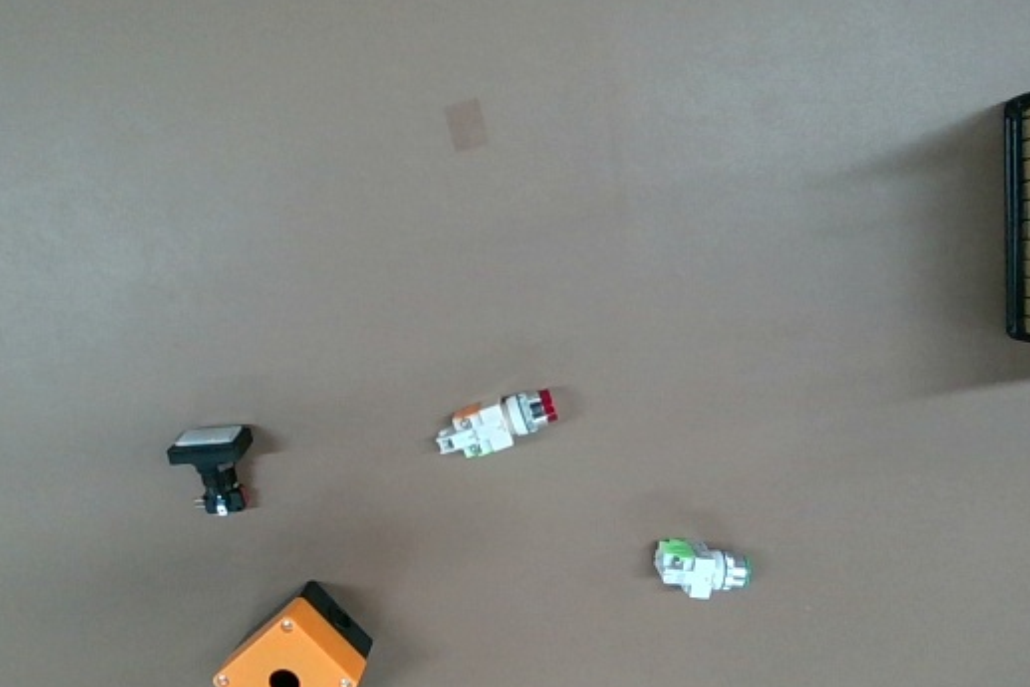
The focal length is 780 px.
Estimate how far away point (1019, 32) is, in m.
0.485
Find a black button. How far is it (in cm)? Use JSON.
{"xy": [214, 462], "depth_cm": 52.9}
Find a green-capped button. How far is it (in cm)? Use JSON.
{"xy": [704, 568], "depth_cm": 54.1}
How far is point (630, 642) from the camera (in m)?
0.594
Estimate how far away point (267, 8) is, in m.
0.491
